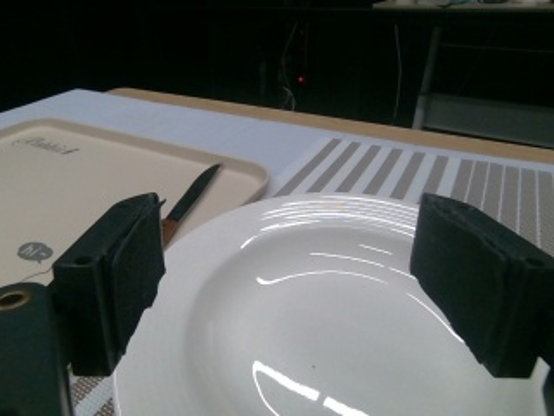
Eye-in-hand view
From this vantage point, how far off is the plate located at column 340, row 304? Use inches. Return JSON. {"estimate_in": 8.6}
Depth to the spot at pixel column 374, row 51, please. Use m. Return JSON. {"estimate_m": 1.635}
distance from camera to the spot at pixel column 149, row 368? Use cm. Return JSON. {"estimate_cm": 15.6}
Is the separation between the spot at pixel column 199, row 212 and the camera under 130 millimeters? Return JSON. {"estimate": false}
